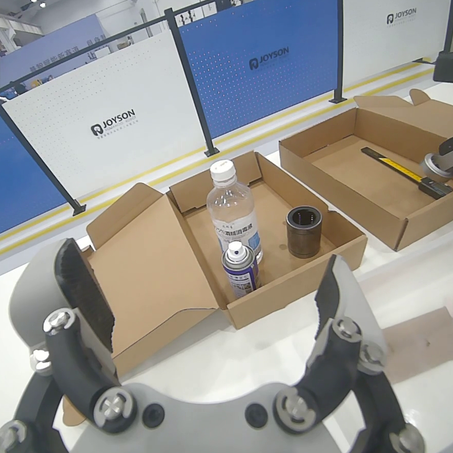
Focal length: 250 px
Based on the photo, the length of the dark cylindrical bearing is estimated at 8 cm.
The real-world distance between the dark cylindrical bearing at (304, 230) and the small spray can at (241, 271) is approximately 12 cm.
